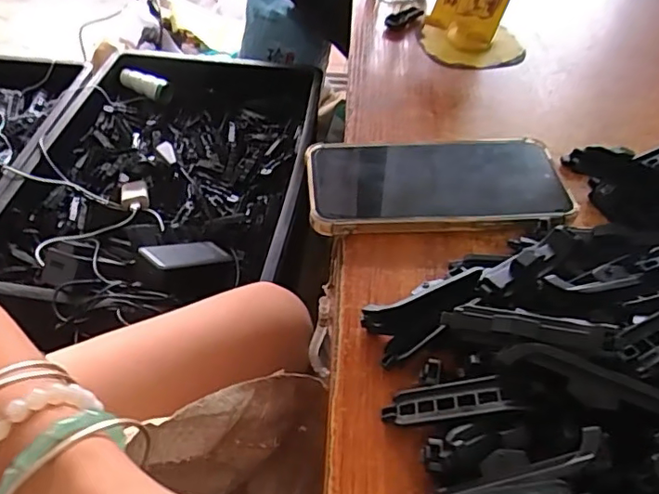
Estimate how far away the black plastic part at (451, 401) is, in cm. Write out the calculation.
Opposite edges: (381, 413), (506, 393)
Physical span across the line of sight ≈ 6.0 cm
Span in the image = sqrt((506 - 381)^2 + (413 - 393)^2) = 127 px
Focal length ≈ 560 px
Distance = focal length * physical span / span in the image = 560 * 6.0 / 127 = 26.5 cm
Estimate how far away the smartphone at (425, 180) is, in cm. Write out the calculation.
Opposite edges: (309, 192), (562, 180)
Physical span across the line of sight ≈ 17.2 cm
Span in the image = sqrt((562 - 309)^2 + (192 - 180)^2) = 253 px
Distance = focal length * physical span / span in the image = 560 * 17.2 / 253 = 38.1 cm
